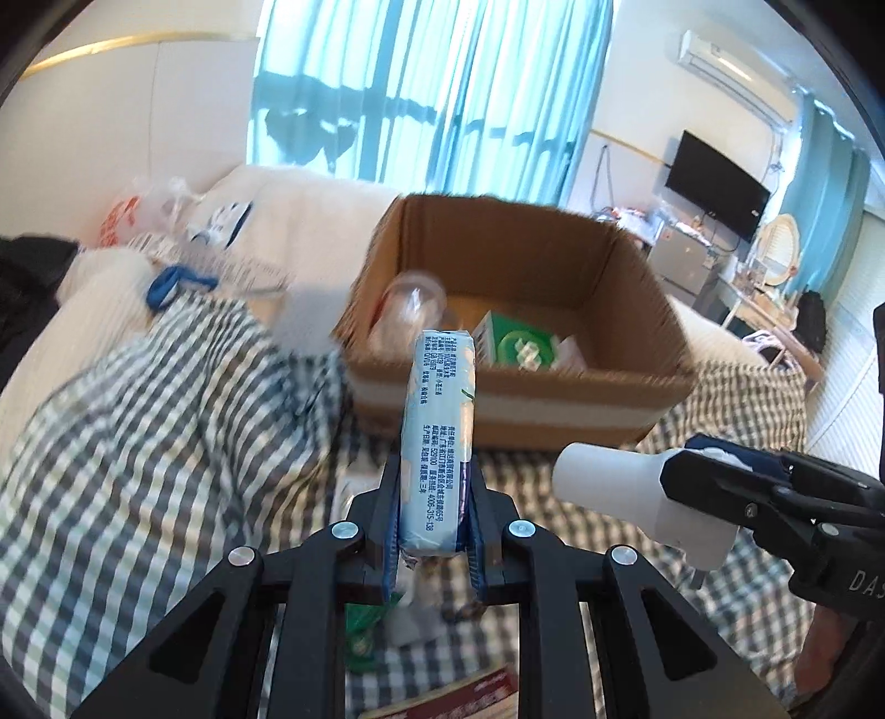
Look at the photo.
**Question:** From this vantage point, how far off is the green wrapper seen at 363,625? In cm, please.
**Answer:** 17.5 cm

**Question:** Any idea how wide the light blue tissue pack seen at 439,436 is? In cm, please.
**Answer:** 2.0 cm

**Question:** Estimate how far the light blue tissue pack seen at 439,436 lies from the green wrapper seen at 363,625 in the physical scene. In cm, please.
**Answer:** 16.9 cm

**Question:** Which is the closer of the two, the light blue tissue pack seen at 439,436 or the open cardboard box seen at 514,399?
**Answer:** the light blue tissue pack

